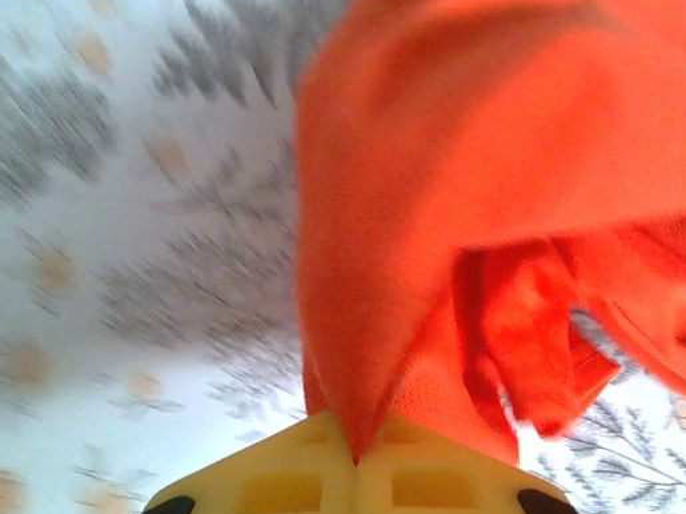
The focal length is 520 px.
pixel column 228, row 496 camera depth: 2.6 in
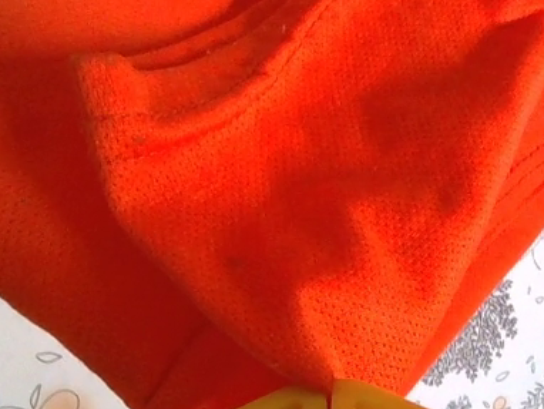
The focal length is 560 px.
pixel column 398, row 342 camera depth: 3.7 in
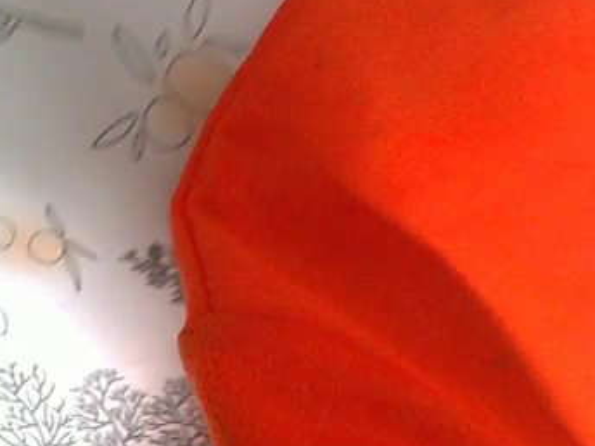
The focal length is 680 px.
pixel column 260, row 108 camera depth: 5.3 in
